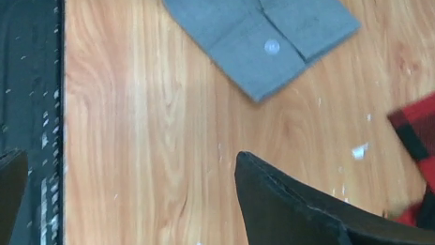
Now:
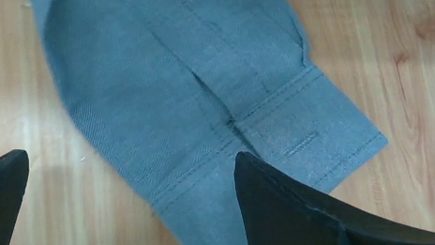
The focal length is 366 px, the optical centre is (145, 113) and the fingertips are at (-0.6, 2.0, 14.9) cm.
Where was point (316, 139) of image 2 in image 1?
[315, 22]
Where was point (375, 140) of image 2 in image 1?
[353, 23]
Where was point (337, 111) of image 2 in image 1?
[330, 7]
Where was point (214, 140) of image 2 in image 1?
[250, 19]
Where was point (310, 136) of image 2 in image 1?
[311, 20]
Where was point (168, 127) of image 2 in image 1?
[223, 11]
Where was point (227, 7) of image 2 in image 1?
out of view
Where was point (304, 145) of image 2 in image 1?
[307, 25]
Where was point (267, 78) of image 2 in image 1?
out of view
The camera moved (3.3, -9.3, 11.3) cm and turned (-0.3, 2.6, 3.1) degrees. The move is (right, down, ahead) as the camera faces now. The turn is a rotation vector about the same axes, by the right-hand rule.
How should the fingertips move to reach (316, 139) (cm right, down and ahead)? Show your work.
In image 1: (315, 22)
Lens distortion: small
Without the rotation = (315, 22) rotated by (0.3, -2.6, -3.1) degrees = (290, 13)
Parallax in y = 13 - 139 = -126 px
Pixels from centre = 13 - 113 = -100 px
Depth = (focal length * move down - pixels from centre * move ahead) / parallax = (366 * (-9.3) - (-100) * 11.3) / (-126) = (-3403.8 - (-1130)) / (-126) = -2273.8 / (-126) = 18.0 cm
Right of the camera = (x - centre x) * depth / focal length = (316 - 145) * 18.0 / 366 = 8.4 cm
Down from the camera = (y - centre y) * depth / focal length = (139 - 113) * 18.0 / 366 = 1.3 cm
Offset = (right, down, depth) - fingertips = (8.4, 1.3, 18.0) - (-0.6, 2.0, 14.9) = (9.0, -0.7, 3.1) cm
Between the fingers? no
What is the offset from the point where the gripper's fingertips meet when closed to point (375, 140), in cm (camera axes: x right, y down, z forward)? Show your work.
In image 1: (353, 23)
Lens distortion: small
Without the rotation = (353, 23) rotated by (0.3, -2.6, -3.1) degrees = (327, 13)
Parallax in y = 13 - 140 = -127 px
Pixels from centre = 13 - 113 = -100 px
Depth = (focal length * move down - pixels from centre * move ahead) / parallax = (366 * (-9.3) - (-100) * 11.3) / (-127) = (-3403.8 - (-1130)) / (-127) = -2273.8 / (-127) = 17.9 cm
Right of the camera: about 11.4 cm
Down from the camera: about 1.3 cm
Offset = (right, down, depth) - fingertips = (11.4, 1.3, 17.9) - (-0.6, 2.0, 14.9) = (12.0, -0.7, 3.0) cm
Between the fingers? no
